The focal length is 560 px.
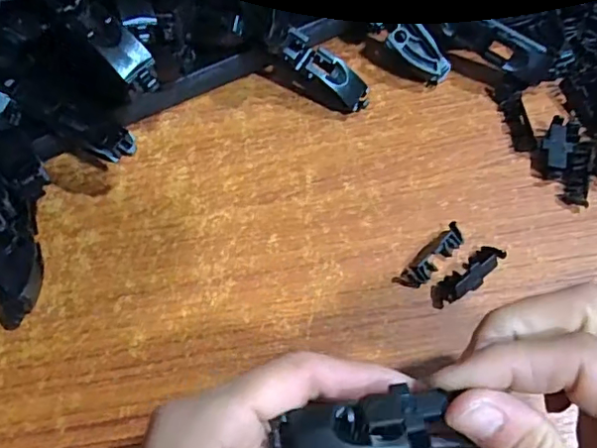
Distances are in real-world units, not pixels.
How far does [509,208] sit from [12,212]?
0.235 m

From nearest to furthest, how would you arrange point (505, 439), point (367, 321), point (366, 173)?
point (505, 439)
point (367, 321)
point (366, 173)

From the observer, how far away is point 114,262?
0.270 meters

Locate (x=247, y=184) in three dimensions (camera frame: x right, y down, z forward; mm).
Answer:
(-26, -20, 288)

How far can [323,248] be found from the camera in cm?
26.9

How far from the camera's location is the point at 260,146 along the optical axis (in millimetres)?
298

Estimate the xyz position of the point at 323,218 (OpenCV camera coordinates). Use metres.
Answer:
(0.013, -0.003, 0.277)

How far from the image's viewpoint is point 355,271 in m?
0.263

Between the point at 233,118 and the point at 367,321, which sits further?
the point at 233,118

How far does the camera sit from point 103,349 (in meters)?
0.251

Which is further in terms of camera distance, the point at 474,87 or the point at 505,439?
the point at 474,87

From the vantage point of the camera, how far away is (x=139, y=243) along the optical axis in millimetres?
274

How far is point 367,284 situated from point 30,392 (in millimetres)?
157

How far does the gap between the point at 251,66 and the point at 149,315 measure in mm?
151

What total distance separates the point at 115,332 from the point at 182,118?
0.123 meters

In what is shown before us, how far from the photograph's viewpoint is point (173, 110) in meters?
0.312

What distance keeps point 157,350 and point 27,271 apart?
6.9 cm

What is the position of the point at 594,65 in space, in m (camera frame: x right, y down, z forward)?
(0.158, -0.085, 0.297)

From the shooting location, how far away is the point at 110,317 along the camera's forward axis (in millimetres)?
257

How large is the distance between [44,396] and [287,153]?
163 millimetres

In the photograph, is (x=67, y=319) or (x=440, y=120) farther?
(x=440, y=120)

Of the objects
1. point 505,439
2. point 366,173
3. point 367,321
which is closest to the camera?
point 505,439

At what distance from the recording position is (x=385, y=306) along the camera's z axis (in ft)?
0.835
